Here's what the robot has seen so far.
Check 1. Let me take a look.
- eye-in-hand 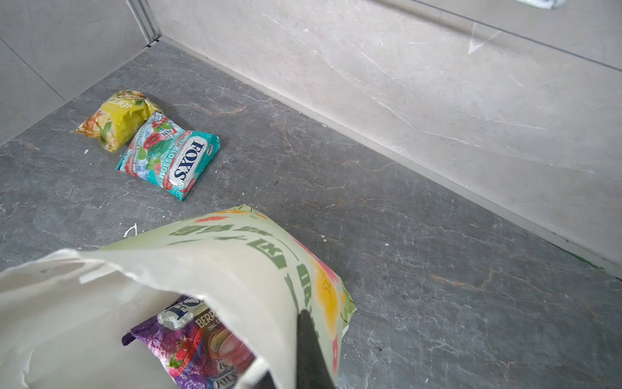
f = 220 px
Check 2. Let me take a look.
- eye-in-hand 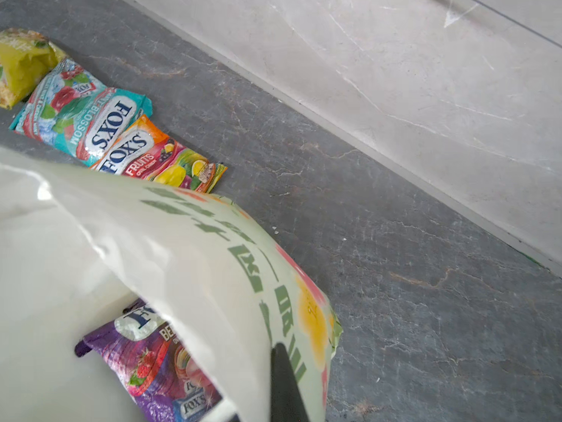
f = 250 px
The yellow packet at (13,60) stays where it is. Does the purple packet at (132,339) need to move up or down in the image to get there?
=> up
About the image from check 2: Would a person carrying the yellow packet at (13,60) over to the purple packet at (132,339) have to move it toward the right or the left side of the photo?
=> right
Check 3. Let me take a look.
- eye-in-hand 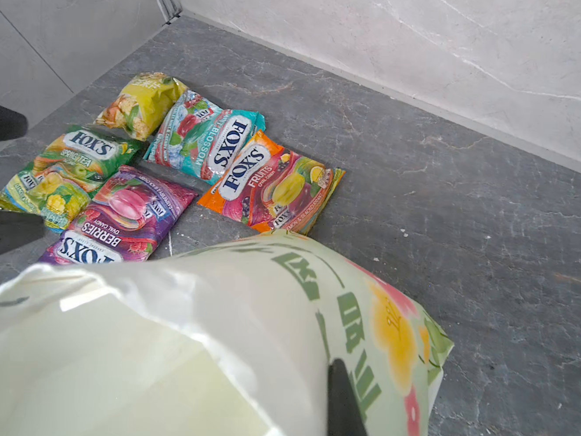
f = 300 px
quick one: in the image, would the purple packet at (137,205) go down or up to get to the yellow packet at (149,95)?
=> up
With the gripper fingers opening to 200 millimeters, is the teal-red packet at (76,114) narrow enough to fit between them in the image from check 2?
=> yes
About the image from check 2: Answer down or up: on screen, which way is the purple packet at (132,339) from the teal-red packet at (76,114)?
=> down
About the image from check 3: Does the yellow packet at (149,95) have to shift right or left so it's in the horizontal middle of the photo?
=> right
